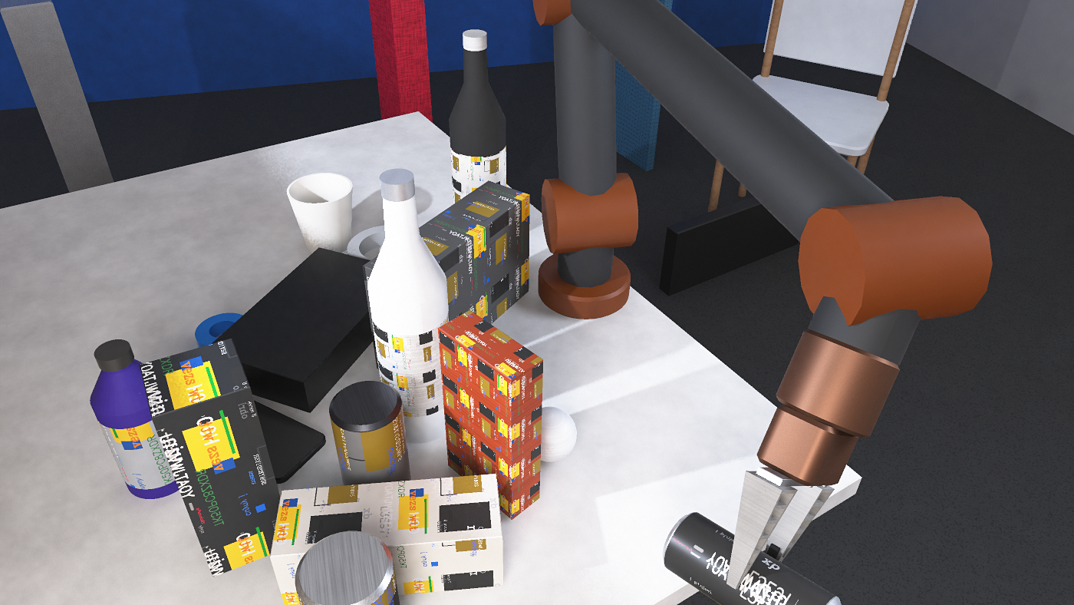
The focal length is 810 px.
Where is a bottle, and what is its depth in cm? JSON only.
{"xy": [409, 311], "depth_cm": 75.6}
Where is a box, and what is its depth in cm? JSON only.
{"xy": [215, 451], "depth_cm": 65.4}
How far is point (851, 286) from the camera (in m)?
0.580
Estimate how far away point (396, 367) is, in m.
0.801
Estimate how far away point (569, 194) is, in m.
0.963
